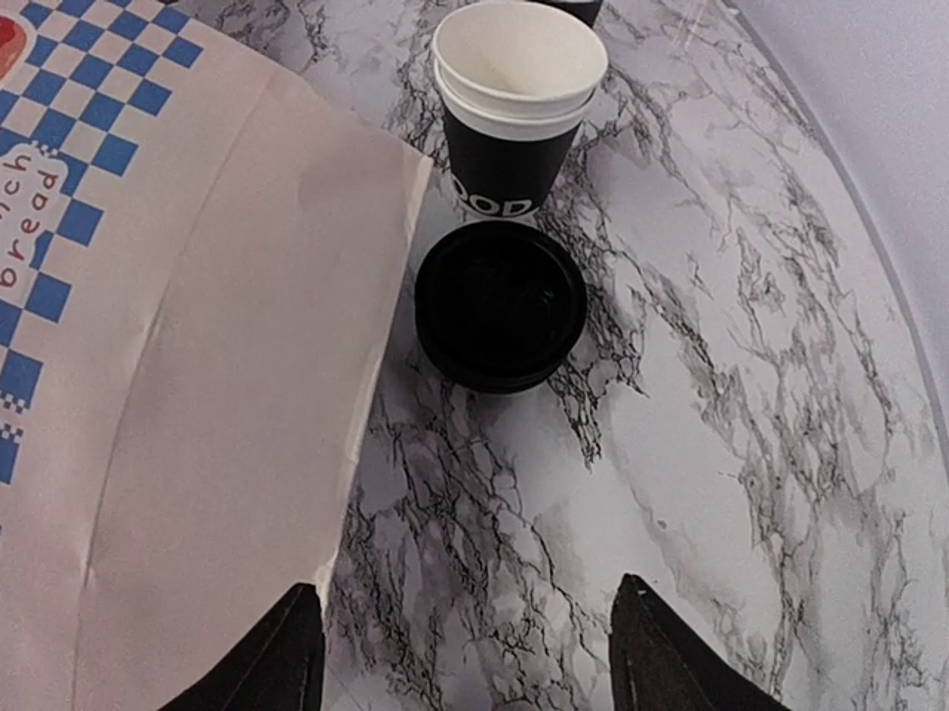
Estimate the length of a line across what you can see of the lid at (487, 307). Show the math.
True span ≈ 8.8 cm
Opposite edges: (415, 307), (586, 307)
Apparent span = 586 - 415 = 171 px
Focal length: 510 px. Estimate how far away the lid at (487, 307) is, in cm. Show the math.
Depth = focal length * true span / apparent span = 510 * 8.8 / 171 = 26.2 cm
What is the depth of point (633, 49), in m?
0.41
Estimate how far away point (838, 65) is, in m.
0.37
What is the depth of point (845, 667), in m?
0.23
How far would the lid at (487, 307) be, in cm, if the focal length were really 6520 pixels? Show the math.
Depth = focal length * true span / apparent span = 6520 * 8.8 / 171 = 335.5 cm
